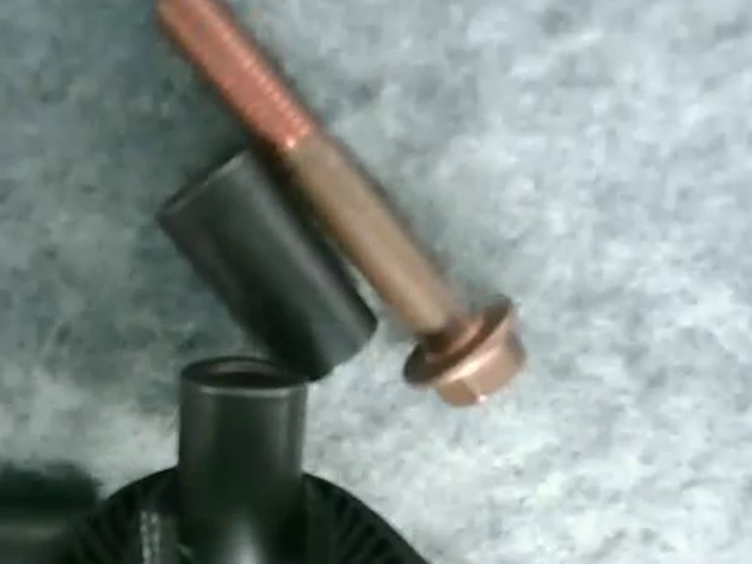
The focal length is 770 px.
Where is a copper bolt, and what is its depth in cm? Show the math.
Location: (468, 353)
Edges: (204, 76), (502, 386)
Apparent span = sqrt((502 - 204)**2 + (386 - 76)**2) = 430 px
Actual span ~ 6.4 cm
Depth = focal length * actual span / apparent span = 770 * 6.4 / 430 = 11.5 cm
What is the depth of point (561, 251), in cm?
12.5
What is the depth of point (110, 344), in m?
0.13
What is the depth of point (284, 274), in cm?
11.1
